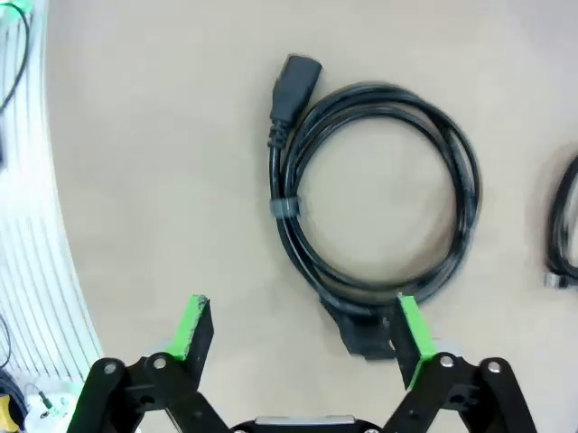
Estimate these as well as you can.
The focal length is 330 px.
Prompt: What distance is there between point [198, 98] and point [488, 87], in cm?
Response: 21.3

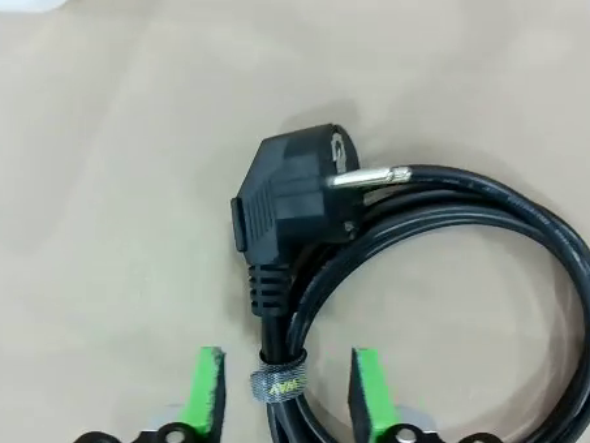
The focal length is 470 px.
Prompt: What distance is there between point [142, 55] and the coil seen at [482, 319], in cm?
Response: 16.5

